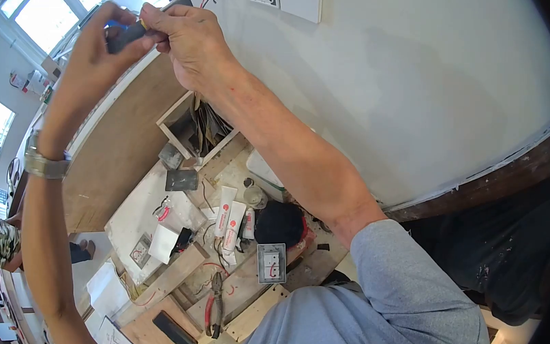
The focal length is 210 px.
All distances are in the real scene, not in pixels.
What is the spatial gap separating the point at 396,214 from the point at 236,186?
1.863 ft

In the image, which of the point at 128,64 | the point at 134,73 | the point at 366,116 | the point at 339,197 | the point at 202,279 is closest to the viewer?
the point at 128,64

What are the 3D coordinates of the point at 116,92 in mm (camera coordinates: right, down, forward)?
(-469, -240, 461)

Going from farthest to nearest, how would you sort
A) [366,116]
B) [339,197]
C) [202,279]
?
[202,279] → [366,116] → [339,197]

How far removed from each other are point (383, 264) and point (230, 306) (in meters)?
0.529

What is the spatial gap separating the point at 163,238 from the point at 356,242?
22.59 inches

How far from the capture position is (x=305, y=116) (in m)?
0.592

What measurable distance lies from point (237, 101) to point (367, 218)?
21.9 cm

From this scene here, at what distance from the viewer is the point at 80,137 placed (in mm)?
433

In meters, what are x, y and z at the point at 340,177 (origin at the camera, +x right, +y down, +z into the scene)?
(0.082, 0.007, 0.254)

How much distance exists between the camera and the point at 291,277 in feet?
1.968

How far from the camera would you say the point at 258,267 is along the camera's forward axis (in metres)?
0.558

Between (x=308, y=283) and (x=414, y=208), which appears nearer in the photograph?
(x=414, y=208)

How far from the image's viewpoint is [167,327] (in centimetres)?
48.4

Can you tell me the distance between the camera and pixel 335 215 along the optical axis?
0.278 m

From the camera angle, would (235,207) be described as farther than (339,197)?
Yes

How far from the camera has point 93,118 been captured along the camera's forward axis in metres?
0.446

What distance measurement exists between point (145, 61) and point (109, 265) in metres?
0.825

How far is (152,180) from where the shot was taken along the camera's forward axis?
2.238ft

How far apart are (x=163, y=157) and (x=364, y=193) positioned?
71.1cm

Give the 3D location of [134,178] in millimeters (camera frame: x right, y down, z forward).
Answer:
(-554, 30, 698)

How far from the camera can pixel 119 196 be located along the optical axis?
0.672 meters
